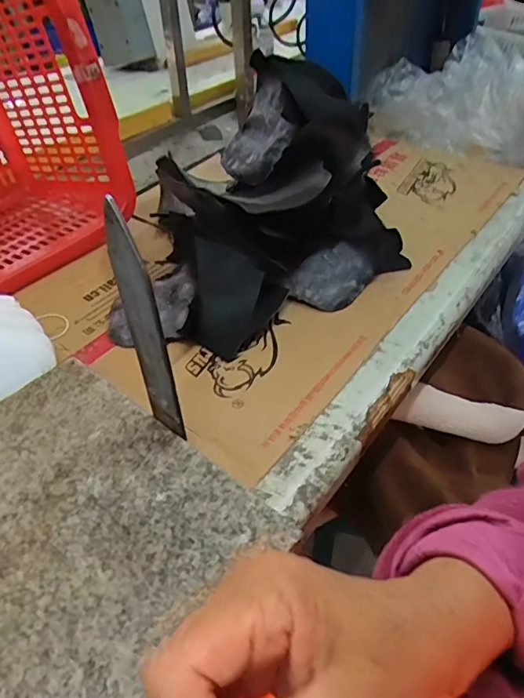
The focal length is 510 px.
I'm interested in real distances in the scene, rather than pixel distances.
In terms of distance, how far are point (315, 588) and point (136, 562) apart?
0.770ft

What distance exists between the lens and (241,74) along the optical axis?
3.128 feet

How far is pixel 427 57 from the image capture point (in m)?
1.495

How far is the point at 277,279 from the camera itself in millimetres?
627

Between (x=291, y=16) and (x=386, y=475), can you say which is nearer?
(x=386, y=475)

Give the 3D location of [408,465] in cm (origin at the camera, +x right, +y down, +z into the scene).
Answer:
(16.8, 13.4, 59.1)

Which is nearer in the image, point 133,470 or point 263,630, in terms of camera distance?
point 263,630

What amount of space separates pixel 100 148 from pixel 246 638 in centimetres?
70.1

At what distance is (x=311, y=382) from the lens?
1.752ft

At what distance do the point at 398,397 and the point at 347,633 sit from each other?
0.386 m

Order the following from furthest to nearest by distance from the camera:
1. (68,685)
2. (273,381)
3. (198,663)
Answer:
(273,381) > (68,685) > (198,663)

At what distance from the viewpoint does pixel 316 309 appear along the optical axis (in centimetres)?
61.0

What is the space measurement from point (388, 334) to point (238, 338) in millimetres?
169

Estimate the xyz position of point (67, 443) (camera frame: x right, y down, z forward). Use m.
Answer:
(-0.167, 0.082, 0.444)

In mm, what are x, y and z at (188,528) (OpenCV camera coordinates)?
(-55, 134, 386)

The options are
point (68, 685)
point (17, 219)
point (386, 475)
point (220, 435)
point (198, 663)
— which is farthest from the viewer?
point (17, 219)

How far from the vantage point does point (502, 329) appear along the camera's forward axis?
0.840 metres

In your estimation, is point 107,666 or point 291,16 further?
point 291,16

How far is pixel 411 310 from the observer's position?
0.611 m

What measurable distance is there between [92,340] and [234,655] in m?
0.474

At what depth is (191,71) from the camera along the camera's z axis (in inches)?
47.94

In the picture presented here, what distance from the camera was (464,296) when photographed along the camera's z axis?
0.638 m

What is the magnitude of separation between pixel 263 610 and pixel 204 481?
0.837 ft
